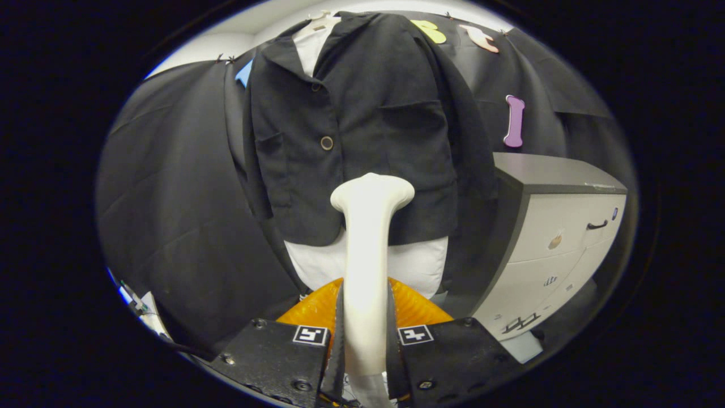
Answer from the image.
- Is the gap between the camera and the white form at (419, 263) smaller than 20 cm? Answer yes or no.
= No.
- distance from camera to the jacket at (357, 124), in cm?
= 24.3
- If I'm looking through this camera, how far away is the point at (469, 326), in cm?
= 5.6
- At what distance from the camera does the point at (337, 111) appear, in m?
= 0.241
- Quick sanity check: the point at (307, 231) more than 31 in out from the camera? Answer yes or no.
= No.
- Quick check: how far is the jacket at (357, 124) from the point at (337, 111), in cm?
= 4.2
